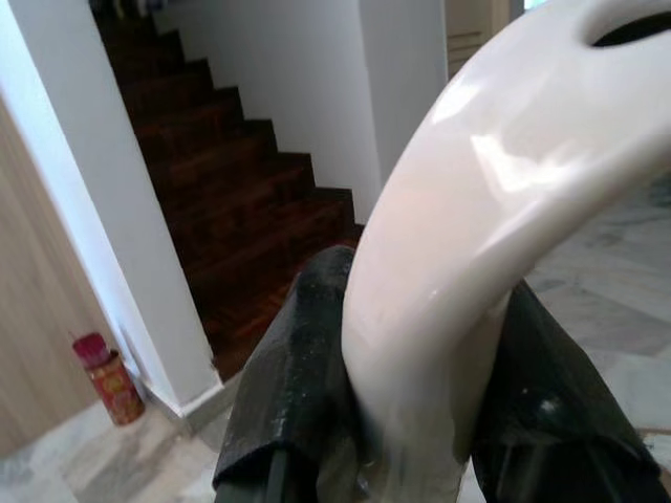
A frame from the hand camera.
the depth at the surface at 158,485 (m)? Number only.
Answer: 1.078
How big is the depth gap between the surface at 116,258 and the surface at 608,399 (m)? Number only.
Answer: 0.920
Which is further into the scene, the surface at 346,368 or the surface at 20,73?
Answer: surface at 20,73
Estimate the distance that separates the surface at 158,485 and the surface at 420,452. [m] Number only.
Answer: 1.262
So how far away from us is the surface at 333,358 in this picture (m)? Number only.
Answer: 0.061
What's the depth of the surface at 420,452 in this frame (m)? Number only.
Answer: 0.063
